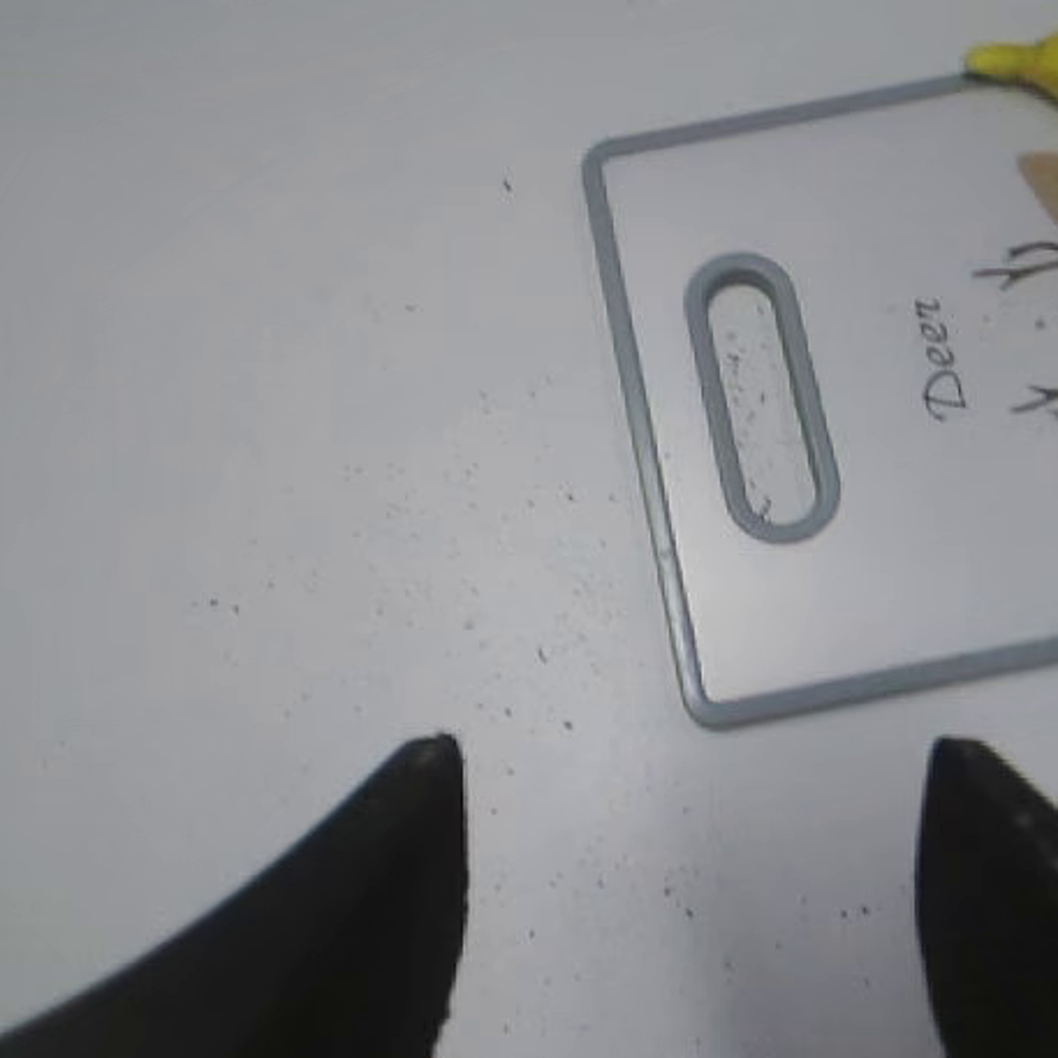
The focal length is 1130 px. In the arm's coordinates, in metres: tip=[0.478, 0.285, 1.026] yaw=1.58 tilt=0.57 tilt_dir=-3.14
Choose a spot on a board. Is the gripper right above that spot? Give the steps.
Board: at (897, 603)
Where the gripper would land: (674, 787)
Offset right in the image ≈ 0.073 m
Offset up in the image ≈ 0.060 m
Image right, in the arm's axes = (cos(yaw), sin(yaw)) = (cos(1.58), sin(1.58)) = (-0.009, 1.000)
Image up, in the arm's axes = (-sin(yaw), cos(yaw)) = (-1.000, -0.009)
Move = offset right × image right + offset up × image up = 0.073 × (-0.009, 1.000) + 0.060 × (-1.000, -0.009) = (-0.061, 0.072) m
Goal = tip + move = (0.478, 0.285) + (-0.061, 0.072) = (0.417, 0.357) m
Distance to move = √((-0.061)² + 0.072²) = 0.094 m
Lined up (within 0.02 m)? 0.094 ≥ 0.02, so no
